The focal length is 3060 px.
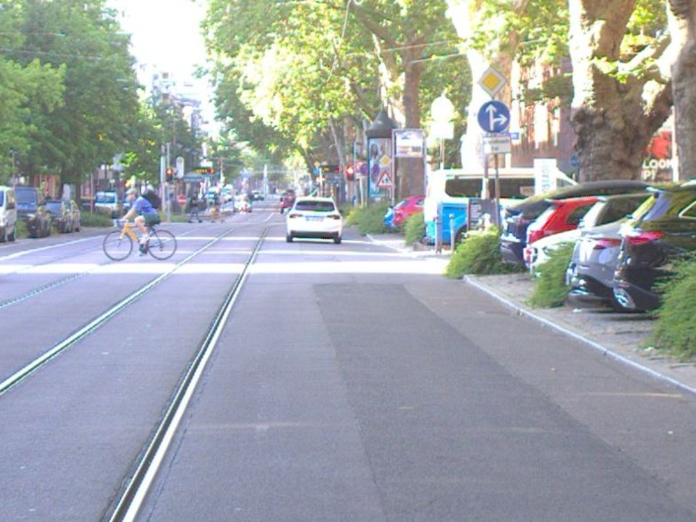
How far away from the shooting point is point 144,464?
17032 millimetres

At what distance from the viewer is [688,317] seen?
29.3m

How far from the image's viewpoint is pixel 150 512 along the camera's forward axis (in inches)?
586

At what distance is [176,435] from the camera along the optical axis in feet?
62.5

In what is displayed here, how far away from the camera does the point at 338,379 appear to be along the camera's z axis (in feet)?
81.0

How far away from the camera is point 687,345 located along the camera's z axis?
29564 mm

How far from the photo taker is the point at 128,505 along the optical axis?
1483 cm

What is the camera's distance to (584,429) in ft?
65.4
